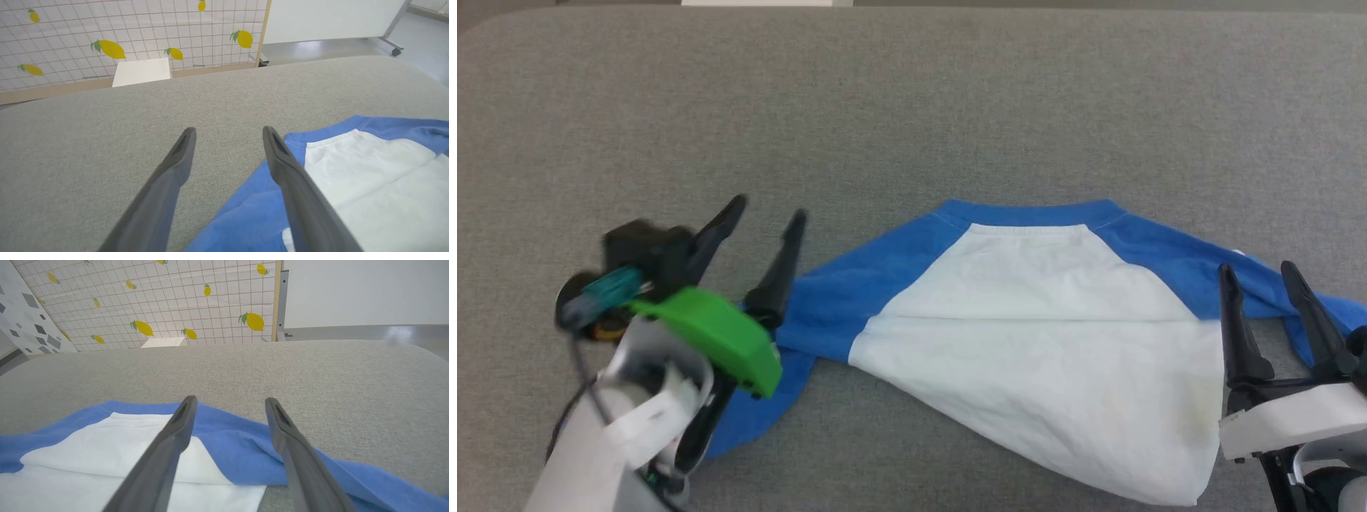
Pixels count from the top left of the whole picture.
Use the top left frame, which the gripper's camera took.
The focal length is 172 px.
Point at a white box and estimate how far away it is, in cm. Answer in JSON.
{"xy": [142, 71], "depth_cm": 71.8}
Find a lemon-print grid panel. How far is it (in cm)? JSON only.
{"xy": [140, 28], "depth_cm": 67.2}
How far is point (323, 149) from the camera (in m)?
0.242
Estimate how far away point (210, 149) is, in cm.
23.4
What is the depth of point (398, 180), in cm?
21.9
